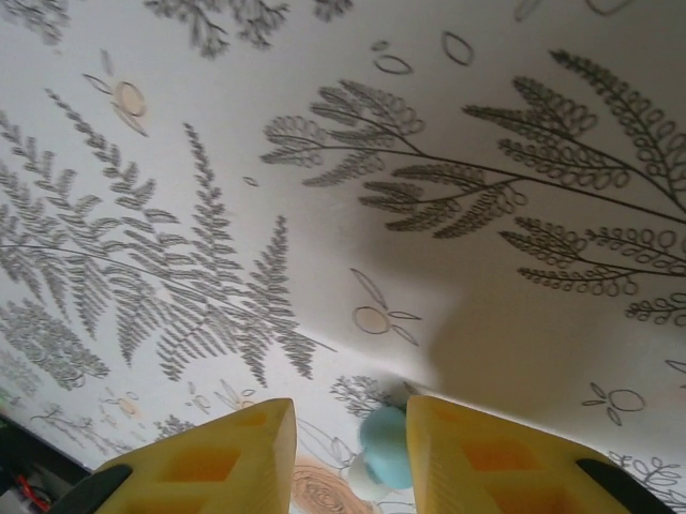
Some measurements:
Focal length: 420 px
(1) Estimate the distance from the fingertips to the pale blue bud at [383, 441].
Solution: 1.2 cm
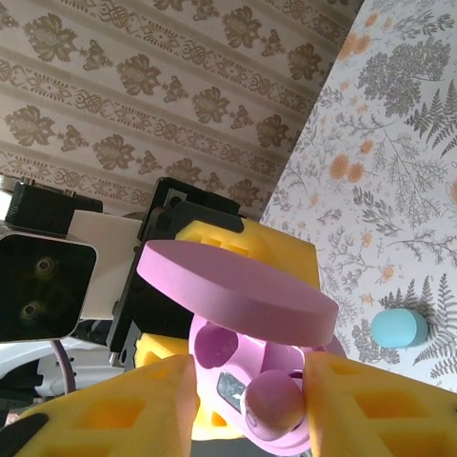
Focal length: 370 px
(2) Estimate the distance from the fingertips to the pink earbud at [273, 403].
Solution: 1.0 cm
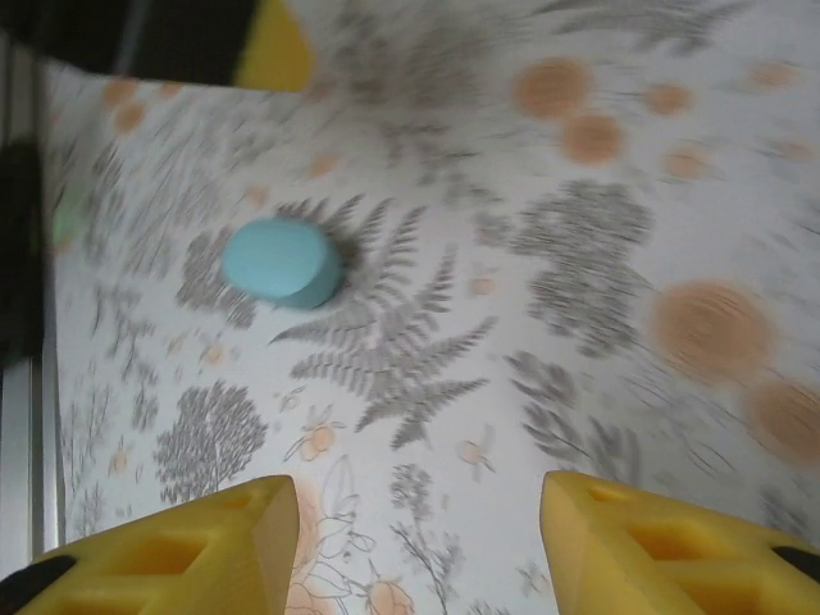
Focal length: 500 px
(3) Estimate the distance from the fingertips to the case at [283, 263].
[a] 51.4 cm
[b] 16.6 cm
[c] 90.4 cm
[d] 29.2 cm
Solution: b
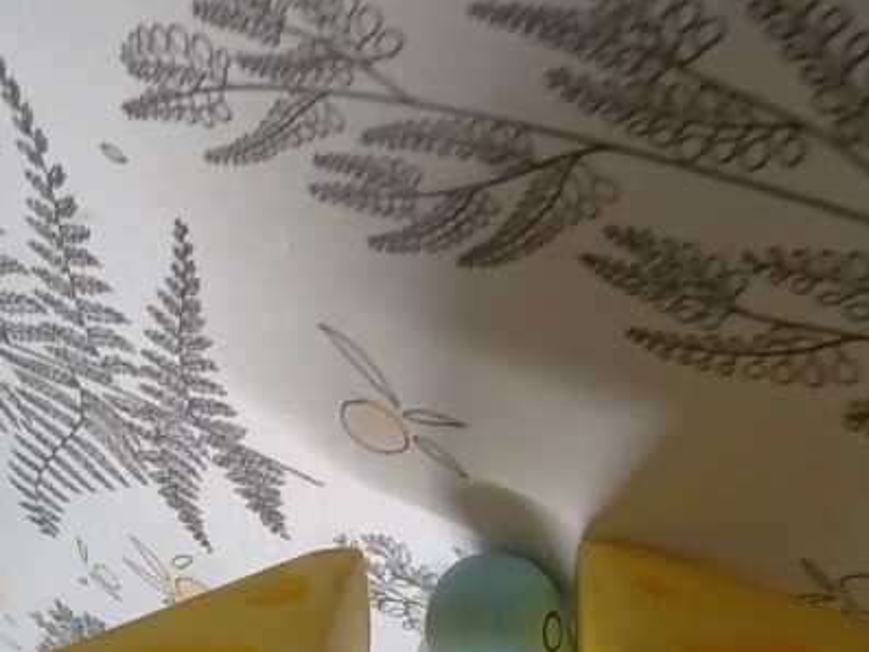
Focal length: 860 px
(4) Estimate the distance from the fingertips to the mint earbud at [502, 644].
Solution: 0.7 cm
